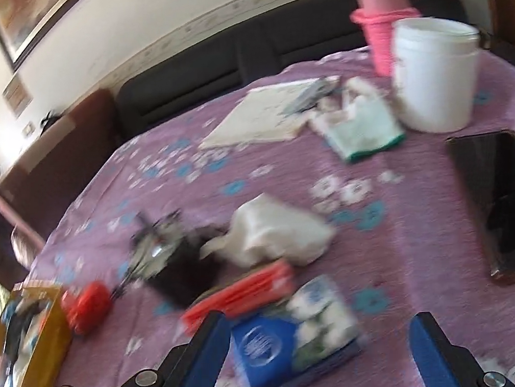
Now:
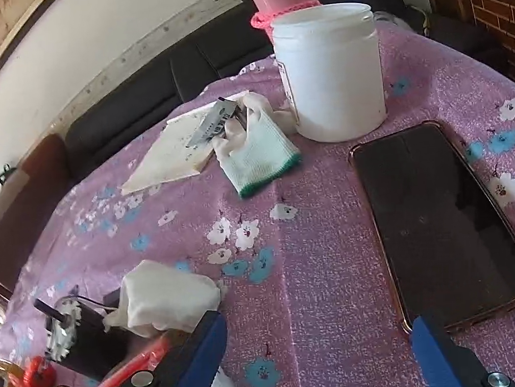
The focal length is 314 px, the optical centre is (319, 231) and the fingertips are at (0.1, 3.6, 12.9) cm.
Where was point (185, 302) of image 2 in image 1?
[308, 233]
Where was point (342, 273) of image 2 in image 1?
[441, 228]
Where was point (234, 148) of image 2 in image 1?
[339, 120]
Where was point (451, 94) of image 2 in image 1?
out of view
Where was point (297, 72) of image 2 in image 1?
[413, 69]
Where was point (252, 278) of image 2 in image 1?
[362, 225]
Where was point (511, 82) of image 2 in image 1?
out of view
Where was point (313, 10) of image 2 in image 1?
[426, 21]
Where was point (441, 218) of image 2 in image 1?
out of view
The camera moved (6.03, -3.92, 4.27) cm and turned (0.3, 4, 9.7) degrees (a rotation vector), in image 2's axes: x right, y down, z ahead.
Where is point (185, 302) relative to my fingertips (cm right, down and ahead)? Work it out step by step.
Match in image 1: (308, 233)
Lens distortion: too large to triangulate
Estimated depth: about 18.3 cm
Right of the camera: about -8.5 cm
Down from the camera: about 4.5 cm
Offset = (right, down, depth) - fingertips = (-8.5, 4.5, 18.3) - (0.1, 3.6, 12.9) = (-8.6, 0.9, 5.4) cm
Would the fingertips close on that exact spot? no
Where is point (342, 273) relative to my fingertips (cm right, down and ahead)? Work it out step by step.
Match in image 1: (441, 228)
Lens distortion: too large to triangulate
Estimated depth: about 18.3 cm
Right of the camera = (x - centre x) * depth / focal length = (342 - 319) * 18.3 / 314 = 1.3 cm
Down from the camera = (y - centre y) * depth / focal length = (273 - 231) * 18.3 / 314 = 2.4 cm
Offset = (right, down, depth) - fingertips = (1.3, 2.4, 18.3) - (0.1, 3.6, 12.9) = (1.2, -1.2, 5.4) cm
Would the fingertips close on that exact spot? no
